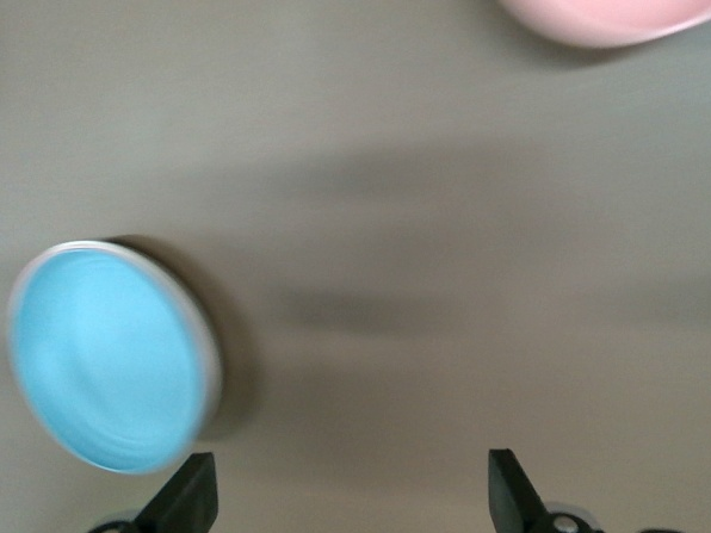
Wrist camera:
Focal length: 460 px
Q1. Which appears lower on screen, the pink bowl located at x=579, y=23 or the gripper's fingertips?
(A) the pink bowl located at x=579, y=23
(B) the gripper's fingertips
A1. B

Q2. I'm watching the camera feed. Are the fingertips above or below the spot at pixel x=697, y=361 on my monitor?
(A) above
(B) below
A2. B

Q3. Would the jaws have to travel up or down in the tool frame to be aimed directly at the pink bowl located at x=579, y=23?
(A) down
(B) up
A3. B

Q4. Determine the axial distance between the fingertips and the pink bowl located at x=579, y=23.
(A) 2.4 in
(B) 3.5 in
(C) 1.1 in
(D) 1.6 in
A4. B

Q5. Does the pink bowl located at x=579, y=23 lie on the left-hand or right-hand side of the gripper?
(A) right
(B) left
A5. A

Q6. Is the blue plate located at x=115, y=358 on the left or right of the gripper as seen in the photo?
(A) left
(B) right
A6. A

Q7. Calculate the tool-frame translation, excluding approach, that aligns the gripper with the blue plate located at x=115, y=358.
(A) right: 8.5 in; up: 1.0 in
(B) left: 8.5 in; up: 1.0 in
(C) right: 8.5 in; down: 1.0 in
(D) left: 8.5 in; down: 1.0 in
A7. D

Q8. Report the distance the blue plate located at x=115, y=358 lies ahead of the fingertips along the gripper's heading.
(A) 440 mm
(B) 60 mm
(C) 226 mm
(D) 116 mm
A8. C

